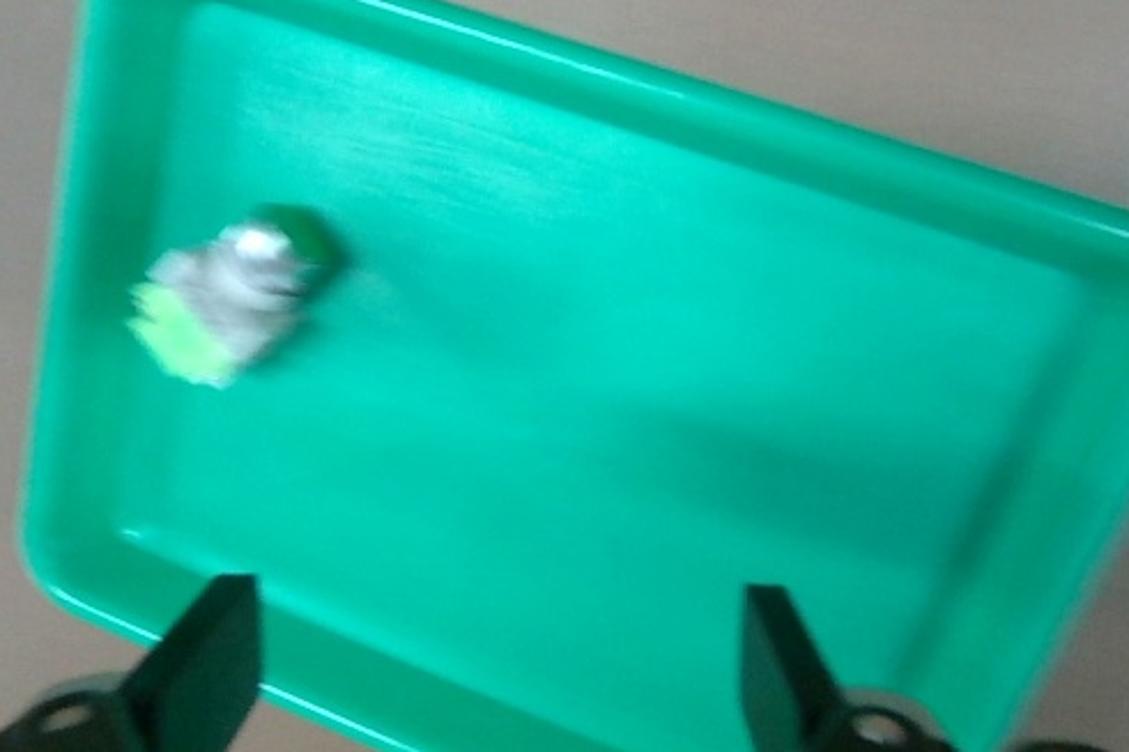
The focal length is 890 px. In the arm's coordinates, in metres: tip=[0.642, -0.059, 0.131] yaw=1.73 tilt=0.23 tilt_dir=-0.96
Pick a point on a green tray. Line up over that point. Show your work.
Green tray: pixel (575, 433)
Where the gripper would land: (609, 417)
Gap right in the picture ≈ -0.011 m
Gap up in the picture ≈ -0.006 m
Picture right, in the arm's axes = (cos(yaw), sin(yaw)) = (cos(1.73), sin(1.73)) = (-0.159, 0.987)
Picture up, in the arm's axes = (-sin(yaw), cos(yaw)) = (-0.987, -0.159)
Move = gap right × picture right + gap up × picture up = -0.011 × (-0.159, 0.987) + (-0.006) × (-0.987, -0.159) = (0.008, -0.010) m
Target = tip + move = (0.642, -0.059) + (0.008, -0.010) = (0.650, -0.069) m
Length of the move = √(0.008² + (-0.010)²) = 0.013 m
Lined up before moving (within 0.02 m)? 0.013 < 0.02, so yes
